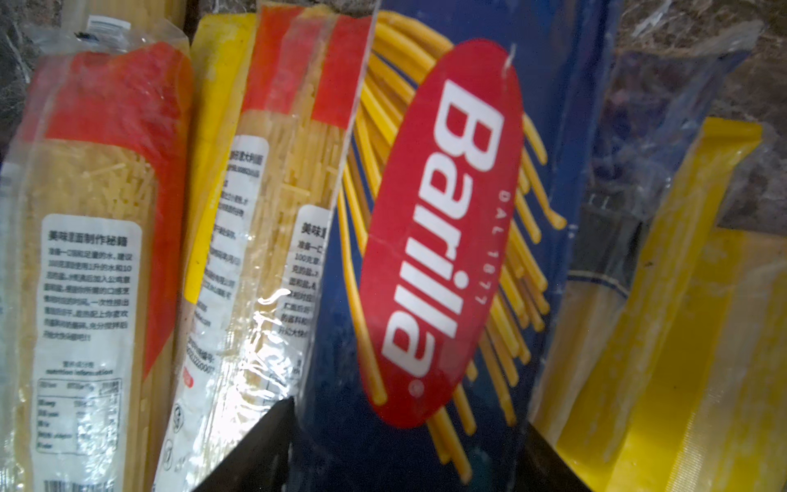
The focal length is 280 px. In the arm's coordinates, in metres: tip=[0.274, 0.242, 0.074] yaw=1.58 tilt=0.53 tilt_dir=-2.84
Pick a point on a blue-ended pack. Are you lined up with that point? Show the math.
Blue-ended pack: at (455, 224)
Spot straight below the gripper: (391, 410)
Gap right in the image ≈ 0.020 m
Gap up in the image ≈ 0.056 m
Image right, in the arm's axes = (cos(yaw), sin(yaw)) = (cos(1.58), sin(1.58)) = (-0.009, 1.000)
Image up, in the arm's axes = (-sin(yaw), cos(yaw)) = (-1.000, -0.009)
Move = gap right · image right + gap up · image up = 0.020 · (-0.009, 1.000) + 0.056 · (-1.000, -0.009) = (-0.056, 0.019) m
New position = tip + move = (0.274, 0.242) + (-0.056, 0.019) = (0.218, 0.261) m
Distance to move = √((-0.056)² + 0.019²) = 0.059 m
Lined up (within 0.02 m)? 0.059 ≥ 0.02, so no
